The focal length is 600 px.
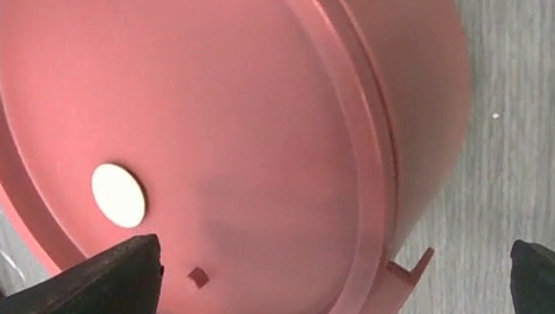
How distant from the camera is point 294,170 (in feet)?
0.488

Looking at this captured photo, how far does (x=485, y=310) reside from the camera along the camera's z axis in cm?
24.3

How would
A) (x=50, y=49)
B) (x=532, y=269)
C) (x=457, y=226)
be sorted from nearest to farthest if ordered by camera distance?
(x=532, y=269), (x=50, y=49), (x=457, y=226)

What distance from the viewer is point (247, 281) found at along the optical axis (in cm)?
17.4

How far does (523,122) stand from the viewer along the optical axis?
0.207 m

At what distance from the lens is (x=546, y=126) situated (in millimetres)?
203

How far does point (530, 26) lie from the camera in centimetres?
19.5

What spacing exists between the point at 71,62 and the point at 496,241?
16.5cm

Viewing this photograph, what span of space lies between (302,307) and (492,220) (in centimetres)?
10.0

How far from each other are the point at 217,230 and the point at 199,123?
0.104 feet

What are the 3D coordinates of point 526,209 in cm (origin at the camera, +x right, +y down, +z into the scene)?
(9.5, 2.0, 21.8)

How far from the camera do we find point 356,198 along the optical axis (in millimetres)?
140

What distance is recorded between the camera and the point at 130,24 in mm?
162

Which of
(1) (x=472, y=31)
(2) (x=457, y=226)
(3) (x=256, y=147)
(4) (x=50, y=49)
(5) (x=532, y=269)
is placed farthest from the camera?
(2) (x=457, y=226)

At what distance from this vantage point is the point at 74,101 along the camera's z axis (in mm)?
185

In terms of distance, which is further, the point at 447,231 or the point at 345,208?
the point at 447,231

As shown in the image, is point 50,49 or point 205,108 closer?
point 205,108

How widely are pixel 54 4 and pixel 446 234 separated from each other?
0.537 feet

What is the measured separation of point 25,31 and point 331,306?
119 mm

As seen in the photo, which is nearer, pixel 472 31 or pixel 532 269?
pixel 532 269

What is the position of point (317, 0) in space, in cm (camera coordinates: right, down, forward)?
(0.8, -3.1, 12.1)

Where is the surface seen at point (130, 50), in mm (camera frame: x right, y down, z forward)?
(-38, -28, 165)

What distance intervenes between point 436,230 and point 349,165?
118 millimetres
